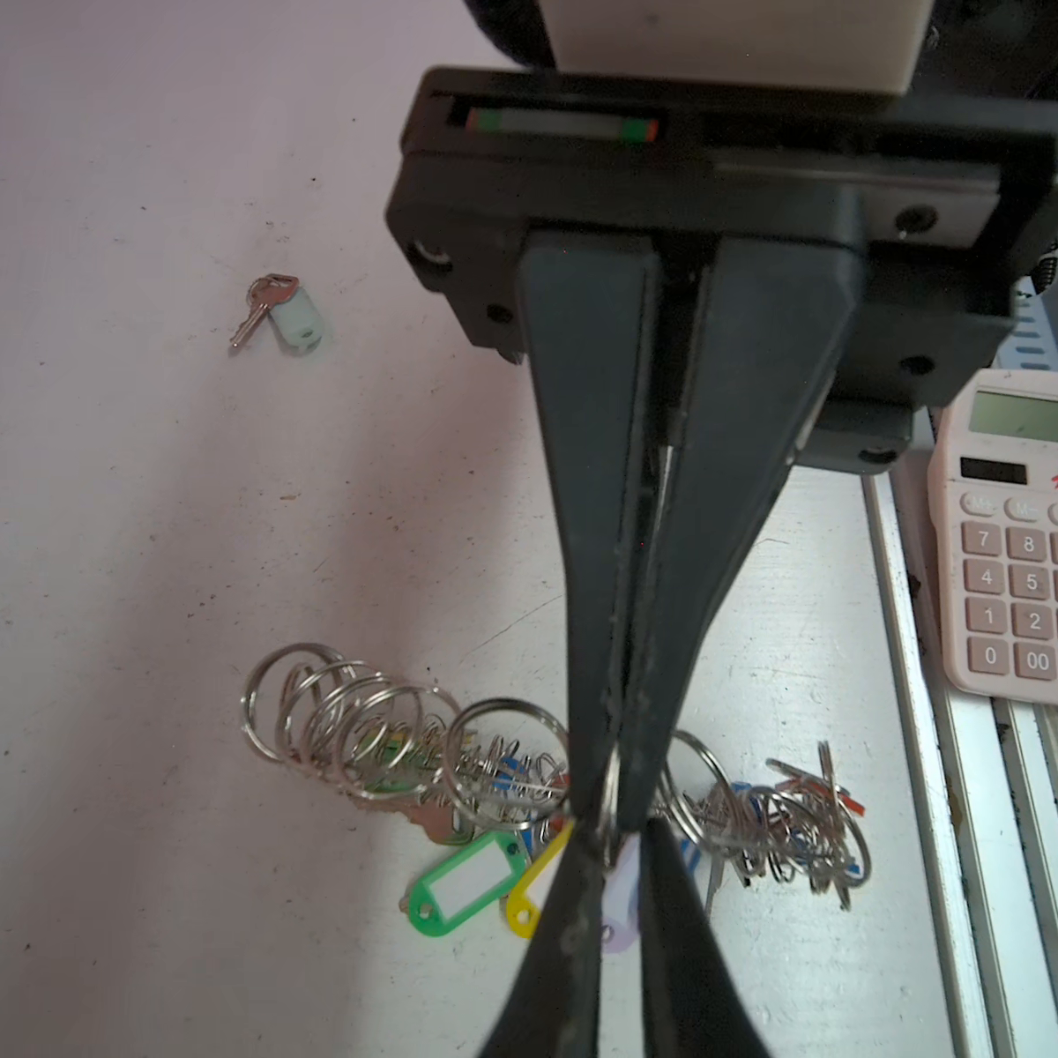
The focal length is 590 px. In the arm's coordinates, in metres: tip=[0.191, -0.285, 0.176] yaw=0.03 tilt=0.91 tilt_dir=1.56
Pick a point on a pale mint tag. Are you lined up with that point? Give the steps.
Pale mint tag: at (281, 312)
Where the gripper would land, going straight down: (596, 832)
Offset right in the picture ~ -0.179 m
Offset up in the picture ~ 0.242 m
Picture right, in the arm's axes = (cos(yaw), sin(yaw)) = (cos(0.03), sin(0.03)) = (1.000, 0.030)
Picture up, in the arm's axes = (-sin(yaw), cos(yaw)) = (-0.030, 1.000)
Move = offset right * picture right + offset up * picture up = -0.179 * (1.000, 0.030) + 0.242 * (-0.030, 1.000) = (-0.186, 0.237) m
New position = tip + move = (0.191, -0.285) + (-0.186, 0.237) = (0.005, -0.048) m
Distance to move = sqrt((-0.186)**2 + 0.237**2) = 0.301 m
Lined up (within 0.02 m)? 0.301 >= 0.02, so no
